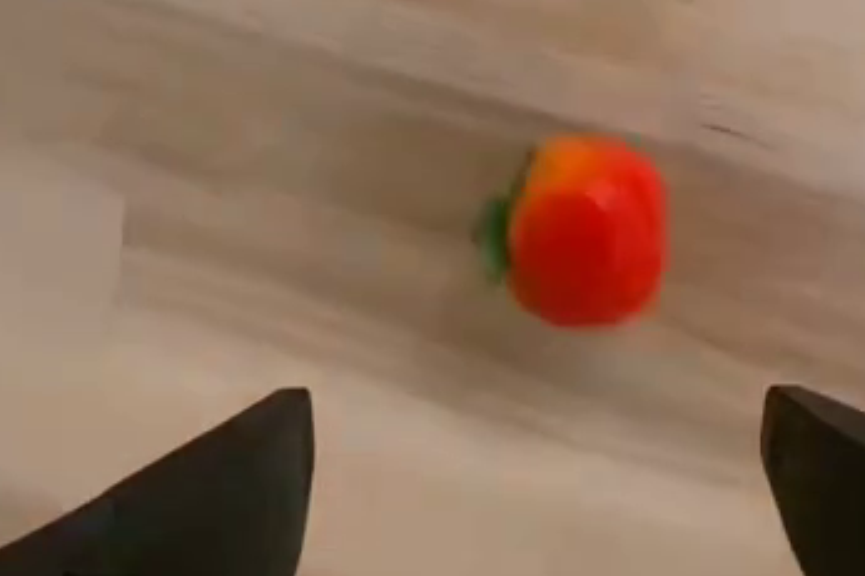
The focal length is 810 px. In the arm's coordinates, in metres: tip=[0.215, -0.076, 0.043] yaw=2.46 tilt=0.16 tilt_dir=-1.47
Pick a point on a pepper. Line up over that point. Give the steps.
Pepper: at (574, 228)
Going straight down, the gripper lands at: (561, 310)
Error right in the picture: about 0.002 m
Error up in the picture: about 0.022 m
Picture right, in the arm's axes = (cos(yaw), sin(yaw)) = (cos(2.46), sin(2.46)) = (-0.777, 0.630)
Picture up, in the arm's axes = (-sin(yaw), cos(yaw)) = (-0.630, -0.777)
Move = error right * picture right + error up * picture up = 0.002 * (-0.777, 0.630) + 0.022 * (-0.630, -0.777) = (-0.015, -0.016) m
Goal = tip + move = (0.215, -0.076) + (-0.015, -0.016) = (0.200, -0.092) m
Distance to move = sqrt((-0.015)^2 + (-0.016)^2) = 0.022 m
Lined up before moving (within 0.02 m)? 0.022 >= 0.02, so no
